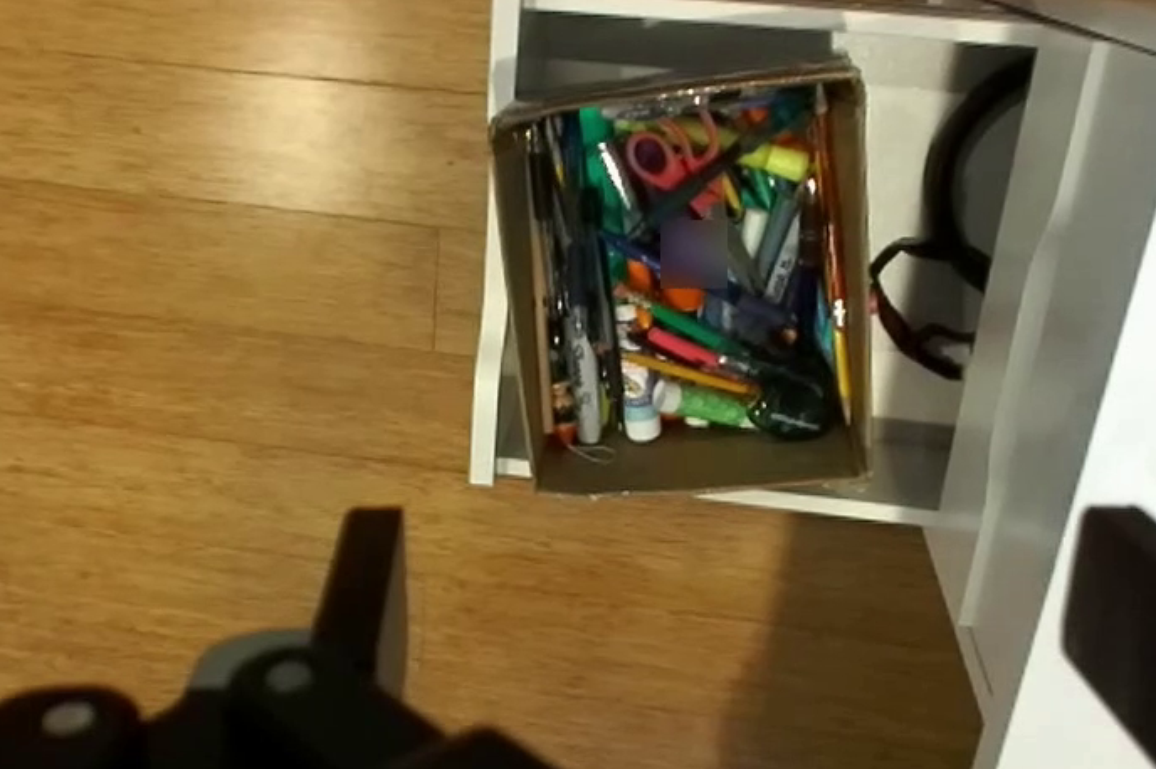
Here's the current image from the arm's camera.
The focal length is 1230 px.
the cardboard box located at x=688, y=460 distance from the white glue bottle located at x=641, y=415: 43 millimeters
